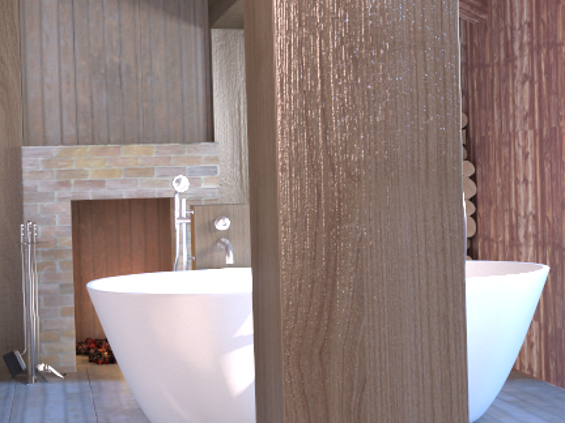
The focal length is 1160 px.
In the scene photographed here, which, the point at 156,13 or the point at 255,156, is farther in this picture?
the point at 156,13

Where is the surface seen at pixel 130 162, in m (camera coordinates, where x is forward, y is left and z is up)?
(6.71, 0.88, 0.28)

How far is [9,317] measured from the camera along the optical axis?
6.71 meters

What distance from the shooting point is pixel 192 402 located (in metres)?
4.42

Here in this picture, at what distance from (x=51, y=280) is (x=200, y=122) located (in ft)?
4.24

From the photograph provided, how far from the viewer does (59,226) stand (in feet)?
21.8

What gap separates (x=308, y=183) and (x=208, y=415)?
3026 millimetres

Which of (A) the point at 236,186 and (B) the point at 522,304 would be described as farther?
(A) the point at 236,186

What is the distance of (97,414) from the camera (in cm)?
541

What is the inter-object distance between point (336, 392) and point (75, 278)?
665 cm

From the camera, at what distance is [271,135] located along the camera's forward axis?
156cm

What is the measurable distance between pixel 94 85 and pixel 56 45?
32cm

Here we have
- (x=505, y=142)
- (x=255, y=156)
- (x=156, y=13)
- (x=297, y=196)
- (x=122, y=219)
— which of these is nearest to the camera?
(x=297, y=196)

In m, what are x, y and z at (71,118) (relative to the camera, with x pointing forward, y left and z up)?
(6.84, 1.24, 0.55)

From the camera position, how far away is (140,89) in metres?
6.92

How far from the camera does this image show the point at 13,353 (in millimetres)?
6408

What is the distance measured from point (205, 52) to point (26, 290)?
1.76m

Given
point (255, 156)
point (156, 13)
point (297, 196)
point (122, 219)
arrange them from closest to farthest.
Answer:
point (297, 196) → point (255, 156) → point (156, 13) → point (122, 219)

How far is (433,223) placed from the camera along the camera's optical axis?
157cm

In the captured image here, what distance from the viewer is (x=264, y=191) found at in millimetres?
1633

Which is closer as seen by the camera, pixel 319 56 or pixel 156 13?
pixel 319 56

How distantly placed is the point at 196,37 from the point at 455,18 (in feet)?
18.1

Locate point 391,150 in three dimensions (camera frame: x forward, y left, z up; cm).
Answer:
(155, -15, 8)
